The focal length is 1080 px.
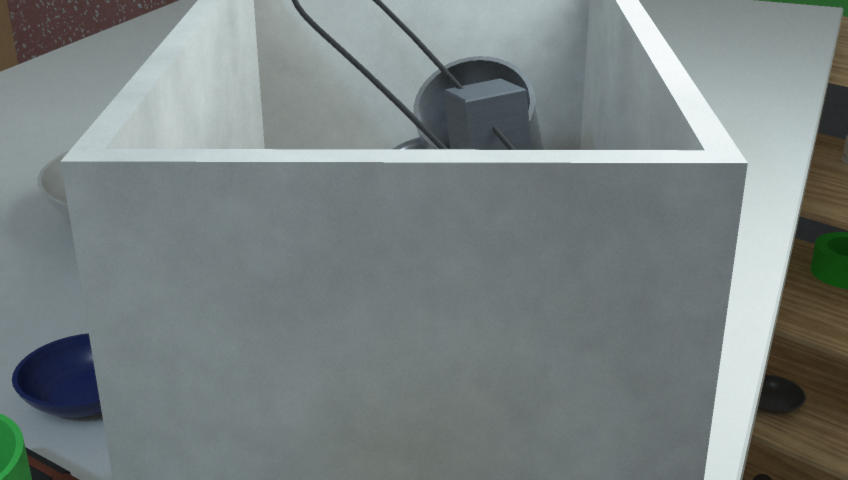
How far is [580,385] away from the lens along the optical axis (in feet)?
1.476

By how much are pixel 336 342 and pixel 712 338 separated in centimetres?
15.4

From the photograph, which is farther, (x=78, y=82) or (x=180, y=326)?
(x=78, y=82)

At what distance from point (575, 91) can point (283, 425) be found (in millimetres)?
403

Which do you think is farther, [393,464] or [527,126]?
[527,126]

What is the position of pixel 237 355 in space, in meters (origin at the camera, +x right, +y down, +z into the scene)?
(-0.077, 0.048, 0.446)

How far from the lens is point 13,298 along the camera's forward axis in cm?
76.4

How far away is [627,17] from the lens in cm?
59.7

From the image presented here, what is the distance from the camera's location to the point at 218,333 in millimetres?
442

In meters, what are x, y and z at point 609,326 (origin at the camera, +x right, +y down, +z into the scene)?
(0.075, 0.035, 0.437)

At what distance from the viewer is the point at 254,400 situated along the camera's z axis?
0.456 metres

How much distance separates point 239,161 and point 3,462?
187 millimetres

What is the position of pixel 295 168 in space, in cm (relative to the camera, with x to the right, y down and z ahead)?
(-4.9, -2.7, 40.9)

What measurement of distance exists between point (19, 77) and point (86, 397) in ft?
2.279

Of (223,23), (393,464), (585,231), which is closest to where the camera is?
(585,231)

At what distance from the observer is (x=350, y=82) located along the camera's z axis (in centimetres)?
77.5

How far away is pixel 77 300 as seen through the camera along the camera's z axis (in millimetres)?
761

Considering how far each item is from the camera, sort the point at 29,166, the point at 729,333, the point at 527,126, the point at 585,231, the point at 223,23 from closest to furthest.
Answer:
the point at 585,231
the point at 527,126
the point at 223,23
the point at 729,333
the point at 29,166

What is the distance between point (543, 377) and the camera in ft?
1.471

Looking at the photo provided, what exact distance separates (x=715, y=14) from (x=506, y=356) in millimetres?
1144

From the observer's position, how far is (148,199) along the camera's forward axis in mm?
415

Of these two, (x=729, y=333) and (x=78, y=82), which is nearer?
(x=729, y=333)

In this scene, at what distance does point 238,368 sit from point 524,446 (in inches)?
4.99
